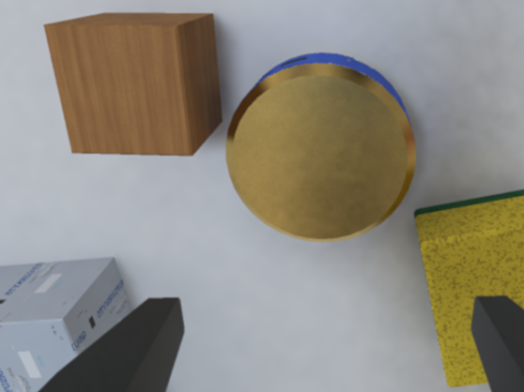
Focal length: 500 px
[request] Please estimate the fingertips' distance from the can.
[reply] About 11.8 centimetres.
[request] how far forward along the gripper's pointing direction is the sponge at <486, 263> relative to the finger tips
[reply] Close to 11.3 centimetres.
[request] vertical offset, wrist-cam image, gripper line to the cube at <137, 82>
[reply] About 2.7 centimetres up.
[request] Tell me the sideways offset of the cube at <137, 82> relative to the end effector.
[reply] Roughly 7.3 centimetres to the left.
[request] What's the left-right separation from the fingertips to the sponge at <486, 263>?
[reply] I'd say 7.5 centimetres to the right.
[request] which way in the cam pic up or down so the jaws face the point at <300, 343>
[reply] Should be down.
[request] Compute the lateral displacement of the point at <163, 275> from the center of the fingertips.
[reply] My estimate is 9.4 centimetres to the left.
